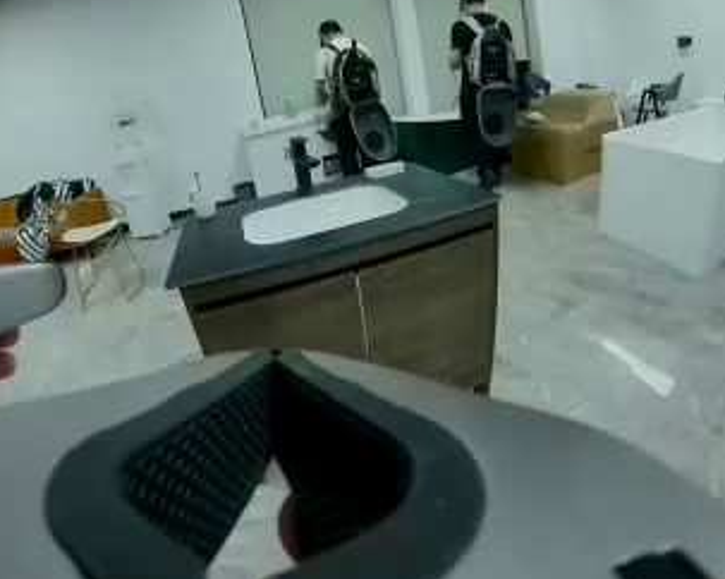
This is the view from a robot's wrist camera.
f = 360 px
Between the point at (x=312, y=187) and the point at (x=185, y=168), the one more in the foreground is the point at (x=312, y=187).
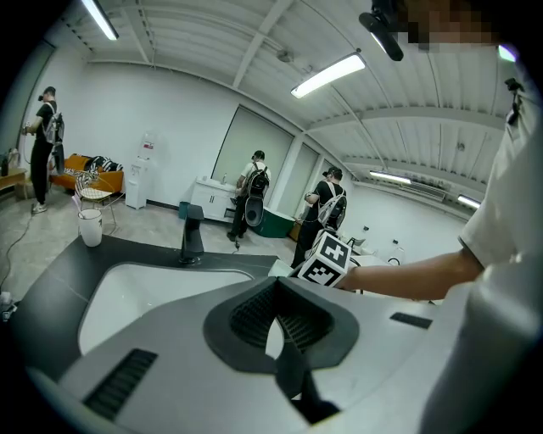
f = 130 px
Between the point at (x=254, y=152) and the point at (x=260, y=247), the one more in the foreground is the point at (x=260, y=247).
